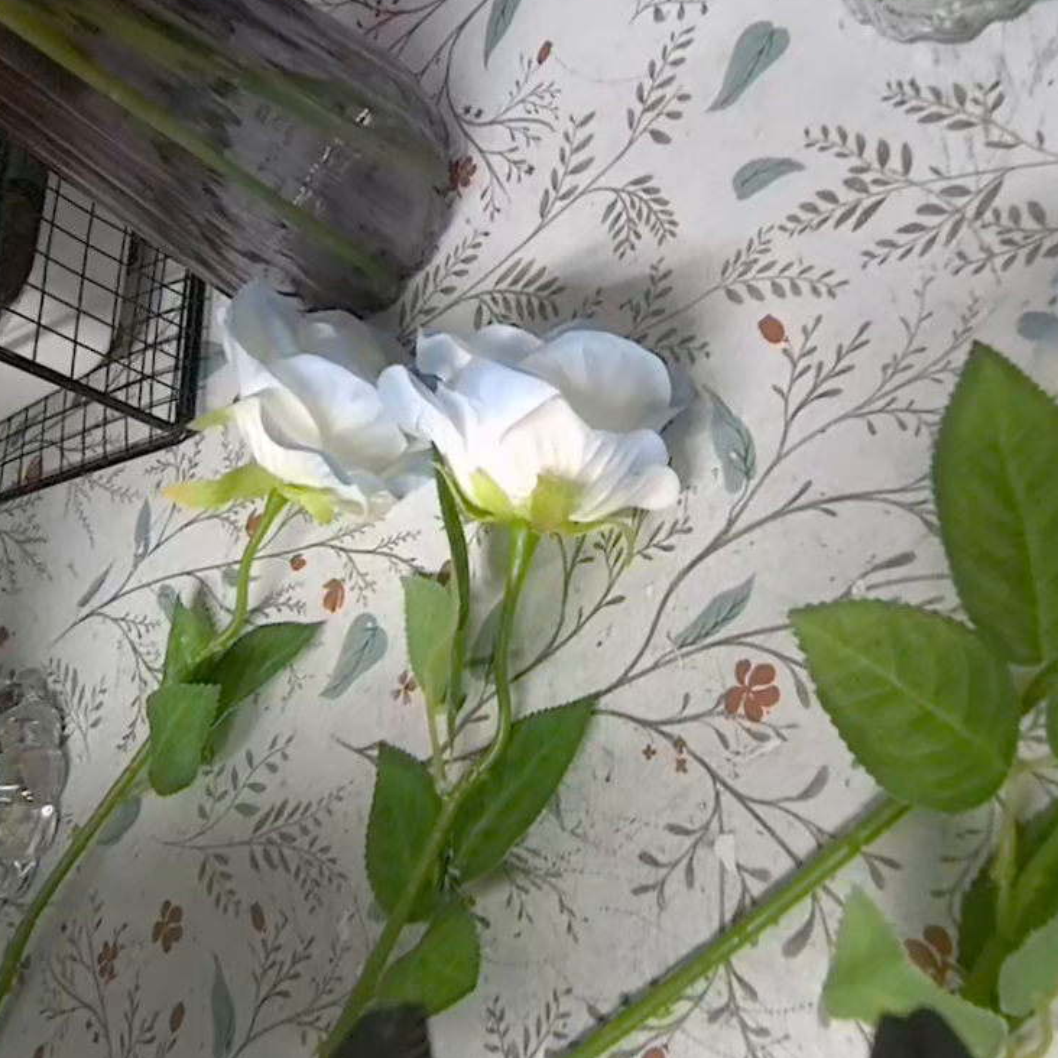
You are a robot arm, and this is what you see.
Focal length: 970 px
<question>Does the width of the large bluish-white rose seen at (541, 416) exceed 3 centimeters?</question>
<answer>yes</answer>
